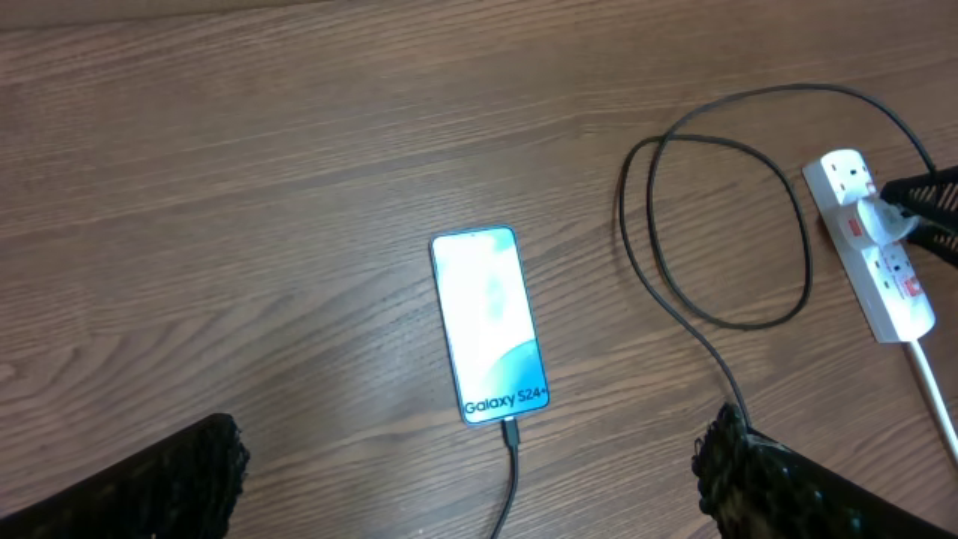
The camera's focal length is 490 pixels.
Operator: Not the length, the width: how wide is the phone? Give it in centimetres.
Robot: About 7.4 cm.
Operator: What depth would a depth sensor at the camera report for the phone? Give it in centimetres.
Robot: 40.7 cm or so.
